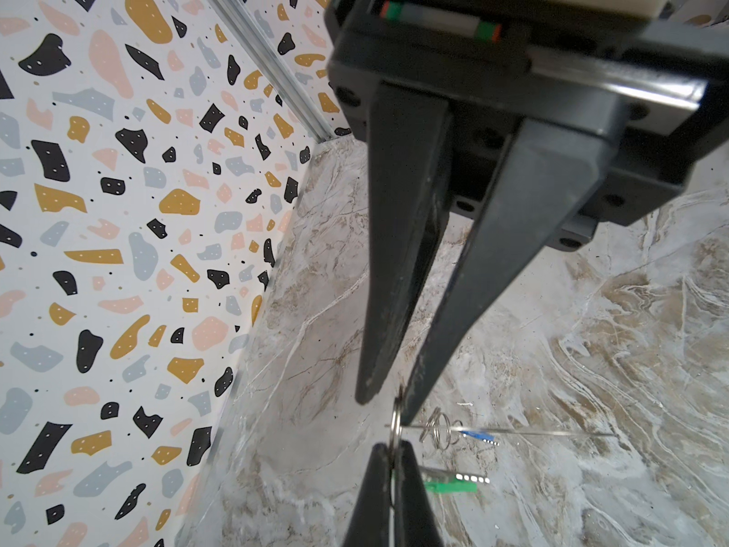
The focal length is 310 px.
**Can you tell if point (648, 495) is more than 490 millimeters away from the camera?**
No.

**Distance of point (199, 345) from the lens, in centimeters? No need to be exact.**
54 centimeters.

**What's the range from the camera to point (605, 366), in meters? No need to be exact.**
0.29 meters.

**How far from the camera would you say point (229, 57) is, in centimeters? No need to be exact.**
61 centimeters.

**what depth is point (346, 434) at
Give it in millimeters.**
407 millimeters.

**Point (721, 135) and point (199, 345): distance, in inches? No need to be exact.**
24 inches.

